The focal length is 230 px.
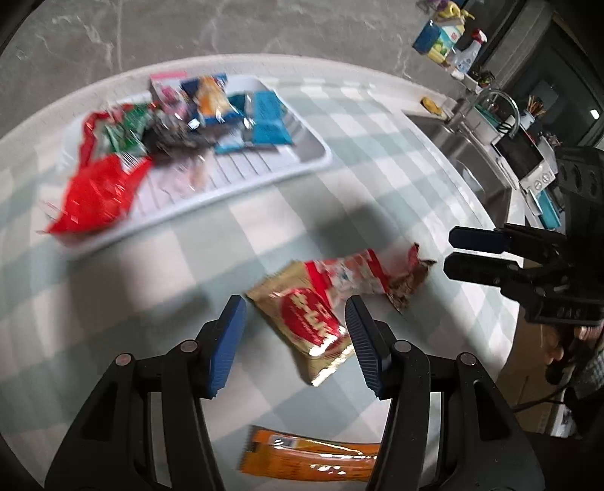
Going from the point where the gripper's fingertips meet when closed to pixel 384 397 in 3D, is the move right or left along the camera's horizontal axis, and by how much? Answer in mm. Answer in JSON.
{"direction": "right", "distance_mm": 30}

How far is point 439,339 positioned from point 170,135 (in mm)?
384

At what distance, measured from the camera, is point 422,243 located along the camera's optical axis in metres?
0.304

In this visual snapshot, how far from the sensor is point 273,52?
32.2 centimetres

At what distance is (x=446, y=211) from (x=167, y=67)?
535mm

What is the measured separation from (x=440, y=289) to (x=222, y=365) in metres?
0.306

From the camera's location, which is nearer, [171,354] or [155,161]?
[171,354]

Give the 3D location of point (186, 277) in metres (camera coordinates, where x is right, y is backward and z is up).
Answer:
(-0.094, -0.185, -0.030)

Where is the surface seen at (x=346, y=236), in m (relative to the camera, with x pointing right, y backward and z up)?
(0.057, -0.261, 0.007)

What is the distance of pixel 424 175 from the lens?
0.403 m

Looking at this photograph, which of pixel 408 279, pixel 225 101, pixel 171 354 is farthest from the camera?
pixel 408 279

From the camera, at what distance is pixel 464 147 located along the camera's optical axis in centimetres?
101.8

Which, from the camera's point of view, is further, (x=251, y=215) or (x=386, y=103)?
(x=386, y=103)

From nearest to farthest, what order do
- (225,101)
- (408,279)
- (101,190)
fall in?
(101,190) → (225,101) → (408,279)

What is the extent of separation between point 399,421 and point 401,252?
0.263 m

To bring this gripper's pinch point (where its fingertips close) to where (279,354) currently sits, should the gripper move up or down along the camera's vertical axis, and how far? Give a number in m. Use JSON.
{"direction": "down", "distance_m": 0.059}

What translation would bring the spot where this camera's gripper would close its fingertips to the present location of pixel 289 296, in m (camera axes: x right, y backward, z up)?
(-0.005, -0.055, -0.008)

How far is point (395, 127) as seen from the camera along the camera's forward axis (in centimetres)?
46.8

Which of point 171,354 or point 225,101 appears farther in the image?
point 225,101

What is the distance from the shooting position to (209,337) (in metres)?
0.082

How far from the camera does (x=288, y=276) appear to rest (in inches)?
7.86

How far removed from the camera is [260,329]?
18.6cm

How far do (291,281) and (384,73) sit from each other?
67.4cm

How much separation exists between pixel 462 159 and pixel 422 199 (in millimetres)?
1121

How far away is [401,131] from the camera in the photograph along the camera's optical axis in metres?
0.469

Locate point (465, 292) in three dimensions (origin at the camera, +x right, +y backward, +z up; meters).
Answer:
(0.270, -0.295, -0.079)

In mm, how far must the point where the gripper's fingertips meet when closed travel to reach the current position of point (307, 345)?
63
